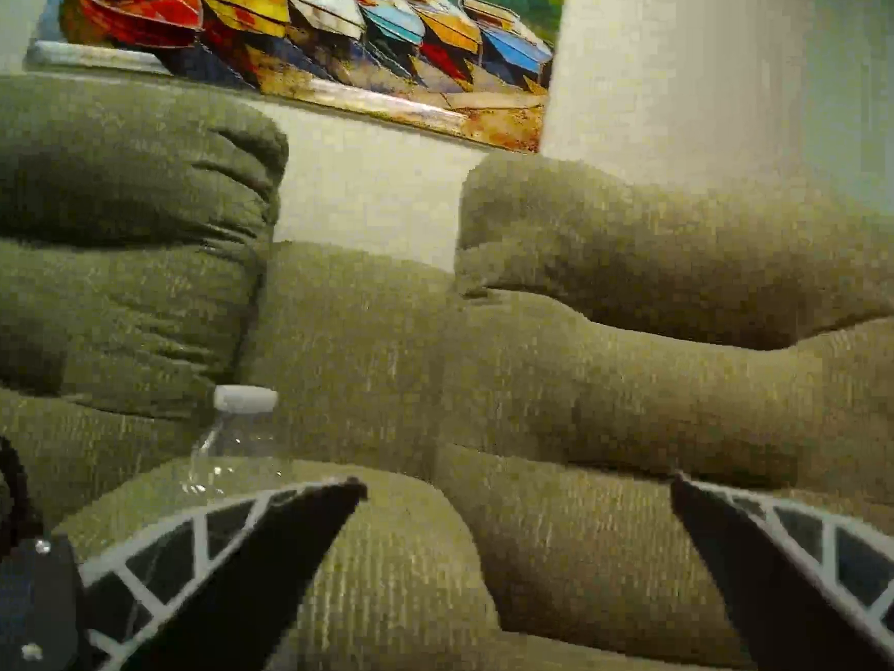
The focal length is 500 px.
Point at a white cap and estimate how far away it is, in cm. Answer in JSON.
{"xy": [234, 398], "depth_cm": 21.8}
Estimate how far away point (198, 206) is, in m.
0.601
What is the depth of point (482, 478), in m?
0.617
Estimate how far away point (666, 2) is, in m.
1.207
